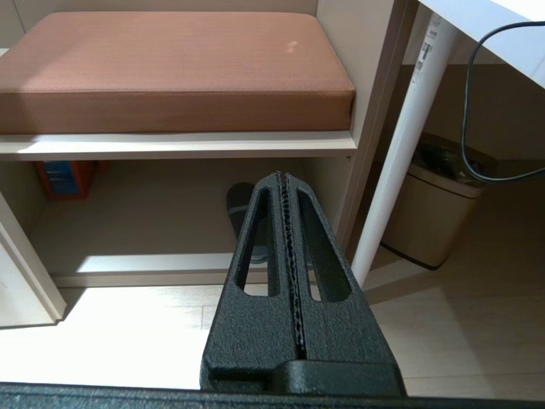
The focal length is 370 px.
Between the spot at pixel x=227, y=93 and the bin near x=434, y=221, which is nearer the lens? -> The spot at pixel x=227, y=93.
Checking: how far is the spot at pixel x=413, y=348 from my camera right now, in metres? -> Approx. 0.860 metres.
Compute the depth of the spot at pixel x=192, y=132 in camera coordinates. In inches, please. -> Approx. 26.9 inches.
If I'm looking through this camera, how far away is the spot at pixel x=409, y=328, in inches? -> Approx. 35.2 inches.
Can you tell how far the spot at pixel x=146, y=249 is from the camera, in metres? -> Approx. 0.929 metres.
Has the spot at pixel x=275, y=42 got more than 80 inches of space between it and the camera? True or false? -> False.
